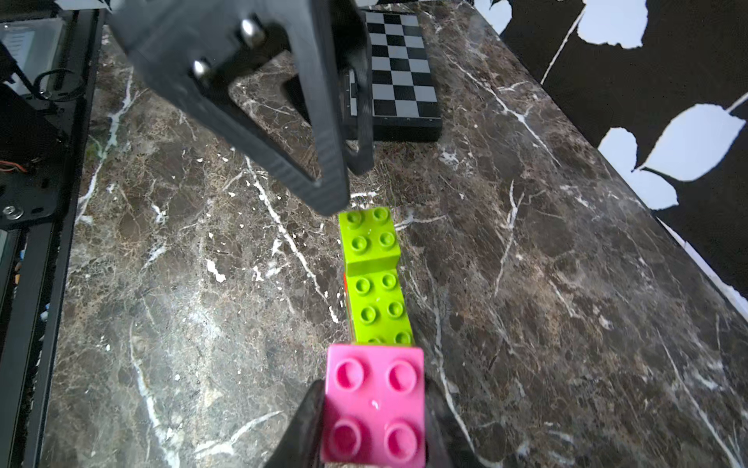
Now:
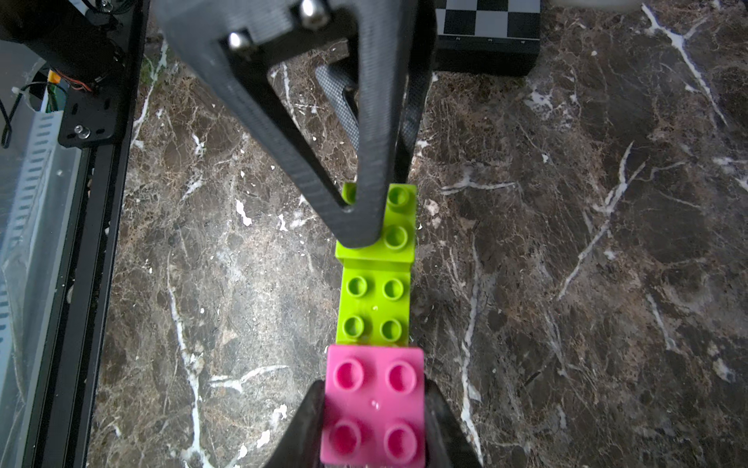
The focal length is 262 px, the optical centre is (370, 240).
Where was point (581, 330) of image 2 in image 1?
[516, 315]
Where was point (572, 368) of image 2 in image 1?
[517, 346]
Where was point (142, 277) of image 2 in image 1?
[96, 357]
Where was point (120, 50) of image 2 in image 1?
[63, 132]
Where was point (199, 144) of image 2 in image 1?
[160, 213]
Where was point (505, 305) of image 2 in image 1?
[460, 308]
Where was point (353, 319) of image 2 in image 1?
[366, 309]
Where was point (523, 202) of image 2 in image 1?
[454, 229]
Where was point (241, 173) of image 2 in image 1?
[209, 235]
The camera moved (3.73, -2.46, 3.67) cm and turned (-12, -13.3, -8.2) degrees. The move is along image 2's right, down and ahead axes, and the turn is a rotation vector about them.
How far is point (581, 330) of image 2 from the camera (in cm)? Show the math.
Match in image 1: (516, 315)
Lens distortion: small
Corrected for the turn = (516, 315) rotated by (12, 13.3, 8.2) degrees = (588, 293)
Shift in y = 293 - 330 = -37 px
Pixels from centre = 293 - 240 = 53 px
Depth = (focal length · move down - pixels from centre · move ahead) / shift = (262 · (-2.46) - 53 · 3.67) / (-37) = (-644.52 - 194.51) / (-37) = -839.03 / (-37) = 22.7 cm
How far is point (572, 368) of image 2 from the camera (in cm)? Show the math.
Match in image 1: (517, 346)
Lens distortion: small, but non-square pixels can throw off triangulation
Estimated depth ≈ 21.6 cm
